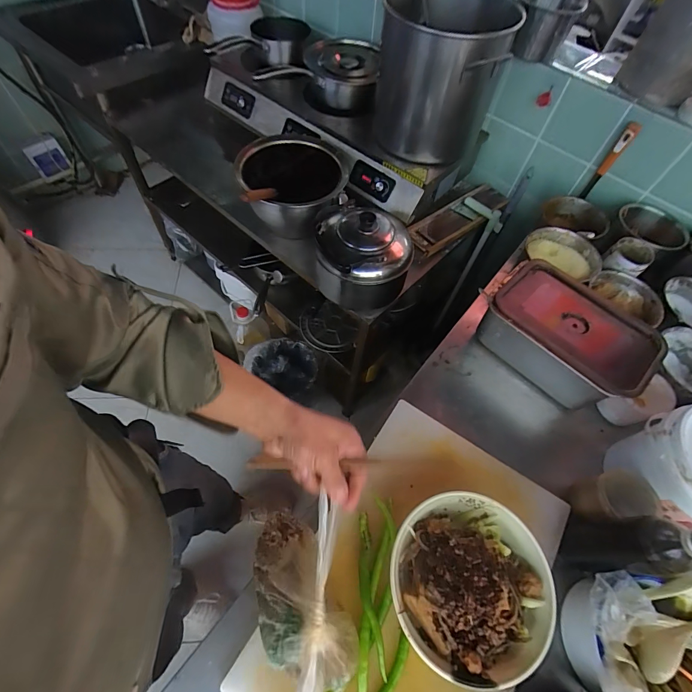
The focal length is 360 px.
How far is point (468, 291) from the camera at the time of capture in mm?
1202

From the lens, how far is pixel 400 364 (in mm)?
1476

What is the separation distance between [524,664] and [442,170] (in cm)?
92.5

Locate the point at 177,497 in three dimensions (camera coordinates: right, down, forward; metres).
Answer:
(-0.240, 0.215, 0.518)

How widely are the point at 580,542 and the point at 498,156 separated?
0.937 m

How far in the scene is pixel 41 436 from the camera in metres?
0.196

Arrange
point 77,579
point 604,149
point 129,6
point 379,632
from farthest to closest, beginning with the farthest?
point 129,6, point 604,149, point 379,632, point 77,579

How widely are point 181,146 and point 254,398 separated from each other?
3.577ft

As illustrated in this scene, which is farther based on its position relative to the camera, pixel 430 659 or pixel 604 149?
pixel 604 149

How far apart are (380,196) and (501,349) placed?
1.703 feet

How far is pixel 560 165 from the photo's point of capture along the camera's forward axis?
0.906 m

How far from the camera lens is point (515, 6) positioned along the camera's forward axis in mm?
692

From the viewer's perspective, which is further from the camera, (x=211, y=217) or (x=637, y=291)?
(x=211, y=217)

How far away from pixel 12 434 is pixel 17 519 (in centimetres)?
4.5

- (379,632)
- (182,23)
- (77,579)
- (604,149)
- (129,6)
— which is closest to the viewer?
(77,579)

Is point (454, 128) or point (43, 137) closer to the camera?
point (454, 128)

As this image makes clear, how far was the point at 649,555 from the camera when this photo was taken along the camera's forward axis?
43.7cm

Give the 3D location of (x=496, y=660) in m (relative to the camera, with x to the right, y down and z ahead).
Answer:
(0.183, 0.383, 0.443)

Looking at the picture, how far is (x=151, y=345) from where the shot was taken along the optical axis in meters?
0.361

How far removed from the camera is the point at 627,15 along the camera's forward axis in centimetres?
151.8

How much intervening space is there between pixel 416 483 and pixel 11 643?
57.2 cm

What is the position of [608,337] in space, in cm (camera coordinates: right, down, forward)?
(45.4, -1.4, 63.0)

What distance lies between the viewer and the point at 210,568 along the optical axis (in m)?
1.122
